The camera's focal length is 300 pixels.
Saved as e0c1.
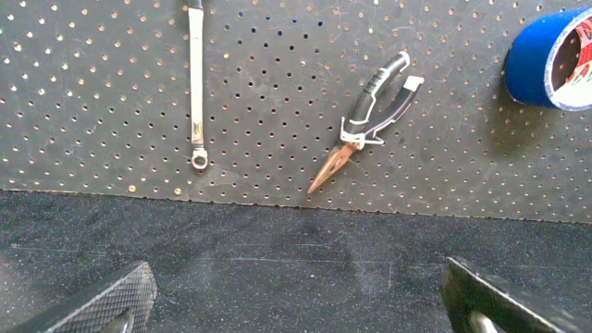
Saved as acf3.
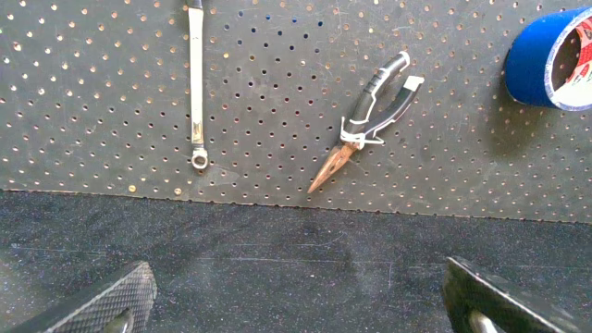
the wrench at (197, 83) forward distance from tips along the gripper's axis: 24.1 cm
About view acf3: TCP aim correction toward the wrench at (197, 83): left 10.3 cm, up 1.6 cm
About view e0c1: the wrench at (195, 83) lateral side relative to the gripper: left
